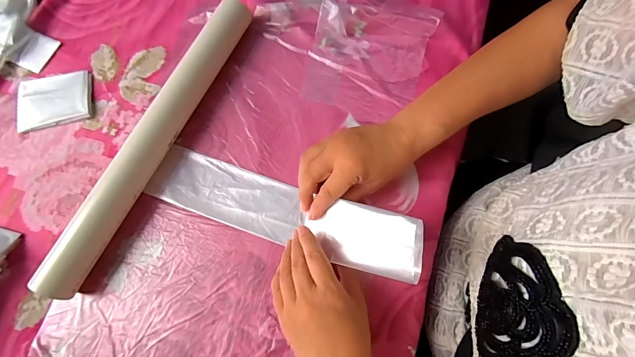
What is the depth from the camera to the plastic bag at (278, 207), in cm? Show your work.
Edge pixels: (153, 174), (422, 254)
Physical size parallel to the image plane ≈ 28.4 cm
Apparent size = √((422 - 153)² + (254 - 174)²) = 281 px
Focal length ≈ 320 px
Depth = focal length · physical size / apparent size = 320 · 28.4 / 281 = 32.3 cm
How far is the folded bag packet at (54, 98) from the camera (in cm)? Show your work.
Edge pixels: (16, 108), (91, 94)
Physical size parallel to the image plane ≈ 9.2 cm
Apparent size = √((91 - 16)² + (108 - 94)²) = 76 px
Depth = focal length · physical size / apparent size = 320 · 9.2 / 76 = 38.7 cm
